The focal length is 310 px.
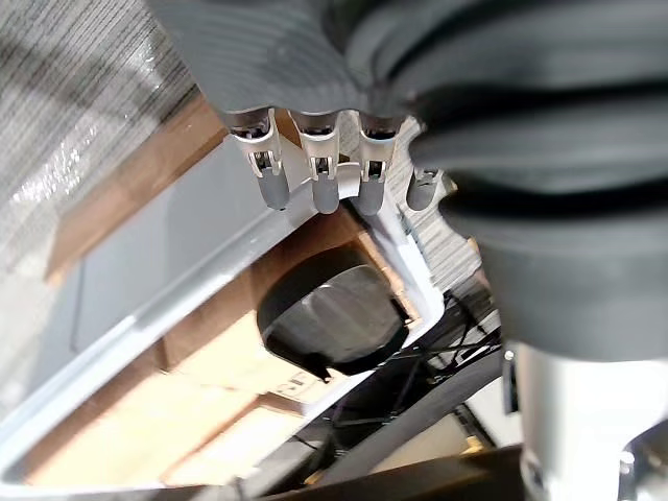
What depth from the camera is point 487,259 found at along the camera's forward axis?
6.8cm

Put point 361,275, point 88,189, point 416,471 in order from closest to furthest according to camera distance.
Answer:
point 416,471
point 361,275
point 88,189

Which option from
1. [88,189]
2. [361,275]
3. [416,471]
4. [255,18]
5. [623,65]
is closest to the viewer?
[623,65]

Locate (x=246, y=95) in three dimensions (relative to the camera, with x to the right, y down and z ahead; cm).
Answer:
(-2.8, -4.7, 9.2)

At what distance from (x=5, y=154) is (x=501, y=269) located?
2.640 ft

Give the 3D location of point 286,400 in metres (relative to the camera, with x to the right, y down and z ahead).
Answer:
(-0.096, 0.234, 0.528)

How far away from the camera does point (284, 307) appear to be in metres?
0.314

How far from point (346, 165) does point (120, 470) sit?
1.583ft

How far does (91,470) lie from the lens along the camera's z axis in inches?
14.80

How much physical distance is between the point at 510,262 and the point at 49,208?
849 mm

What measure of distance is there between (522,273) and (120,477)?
0.558 metres

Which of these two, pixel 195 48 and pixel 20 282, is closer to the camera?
pixel 195 48

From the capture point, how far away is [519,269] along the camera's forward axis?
0.198 ft

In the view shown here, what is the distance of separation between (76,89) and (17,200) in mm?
253

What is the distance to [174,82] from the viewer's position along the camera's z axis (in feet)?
1.937

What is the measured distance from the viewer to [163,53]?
1.819 feet

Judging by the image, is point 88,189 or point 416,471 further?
point 88,189

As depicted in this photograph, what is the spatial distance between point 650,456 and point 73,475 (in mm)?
528

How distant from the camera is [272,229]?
330 mm

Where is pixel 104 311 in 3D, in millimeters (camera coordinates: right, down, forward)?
(-293, 64, 389)

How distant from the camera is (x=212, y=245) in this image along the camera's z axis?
351 mm

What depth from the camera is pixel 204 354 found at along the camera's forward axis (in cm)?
35.6

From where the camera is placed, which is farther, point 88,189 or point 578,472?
point 88,189
